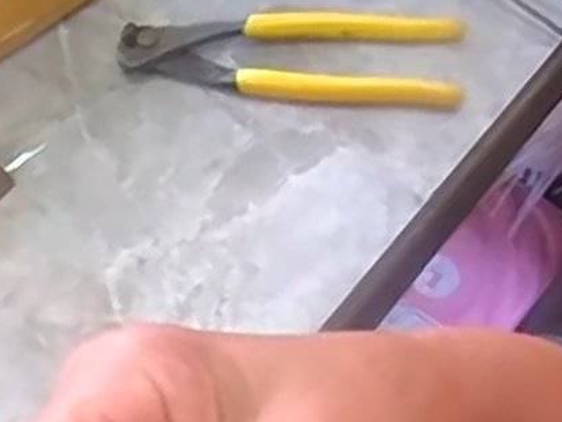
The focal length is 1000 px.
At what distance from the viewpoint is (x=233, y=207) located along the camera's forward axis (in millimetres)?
451

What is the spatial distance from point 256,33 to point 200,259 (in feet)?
0.411

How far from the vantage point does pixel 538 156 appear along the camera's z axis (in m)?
1.022

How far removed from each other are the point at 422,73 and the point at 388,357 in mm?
273

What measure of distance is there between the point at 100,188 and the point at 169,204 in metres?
0.034

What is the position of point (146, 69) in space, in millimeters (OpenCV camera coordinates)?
(-67, -70, 494)

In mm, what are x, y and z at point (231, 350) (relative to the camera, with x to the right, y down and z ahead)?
(-11, 30, 217)

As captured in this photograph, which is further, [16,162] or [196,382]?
[16,162]

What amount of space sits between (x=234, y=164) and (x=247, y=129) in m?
0.021

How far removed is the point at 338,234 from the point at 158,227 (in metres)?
0.080

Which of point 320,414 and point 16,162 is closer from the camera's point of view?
point 320,414

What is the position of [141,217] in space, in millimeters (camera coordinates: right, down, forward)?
(-63, 3, 452)

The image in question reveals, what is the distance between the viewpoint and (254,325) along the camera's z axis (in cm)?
42.2

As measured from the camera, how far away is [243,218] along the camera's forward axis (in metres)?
0.448

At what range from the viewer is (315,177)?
1.499 ft

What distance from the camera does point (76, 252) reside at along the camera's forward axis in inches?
17.53

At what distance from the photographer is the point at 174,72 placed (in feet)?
1.616

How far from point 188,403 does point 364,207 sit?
249mm

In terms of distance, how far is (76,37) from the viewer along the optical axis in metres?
0.512

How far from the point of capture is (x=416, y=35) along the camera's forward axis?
0.489 meters

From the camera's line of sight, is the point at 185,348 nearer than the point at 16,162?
Yes
